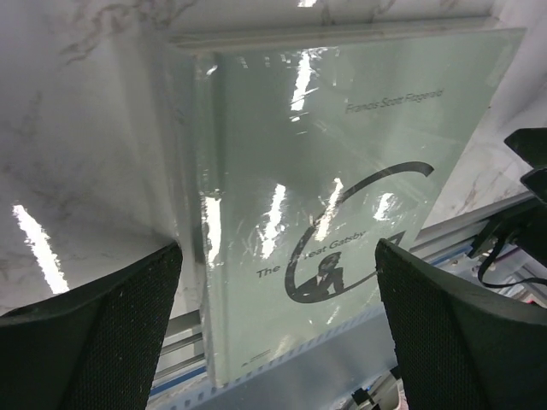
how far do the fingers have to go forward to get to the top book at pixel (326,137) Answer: around 0.014 m
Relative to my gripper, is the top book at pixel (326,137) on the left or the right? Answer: right
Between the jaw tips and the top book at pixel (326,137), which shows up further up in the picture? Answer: the top book at pixel (326,137)
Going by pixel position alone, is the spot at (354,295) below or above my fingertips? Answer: below
